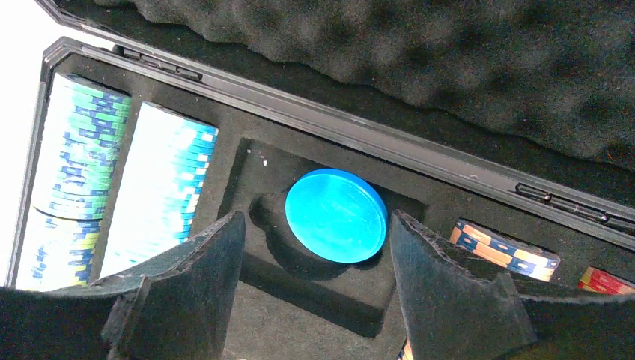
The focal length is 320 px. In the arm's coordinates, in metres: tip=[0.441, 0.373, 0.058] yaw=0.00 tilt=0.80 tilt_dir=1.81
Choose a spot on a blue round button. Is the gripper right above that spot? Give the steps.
Blue round button: at (337, 215)
Spot straight below the gripper: (316, 216)
Gap right in the image ≈ 0.010 m
Gap up in the image ≈ 0.002 m
Image right, in the arm's axes = (cos(yaw), sin(yaw)) = (cos(0.00), sin(0.00)) = (1.000, 0.000)
Image up, in the arm's axes = (-sin(yaw), cos(yaw)) = (0.000, 1.000)
Move = gap right · image right + gap up · image up = 0.010 · (1.000, 0.000) + 0.002 · (0.000, 1.000) = (0.010, 0.002) m
Target = tip + move = (0.441, 0.373) + (0.010, 0.002) = (0.451, 0.375) m
Distance to move = √(0.010² + 0.002²) = 0.010 m
Lined up (within 0.02 m)? 0.010 < 0.02, so yes
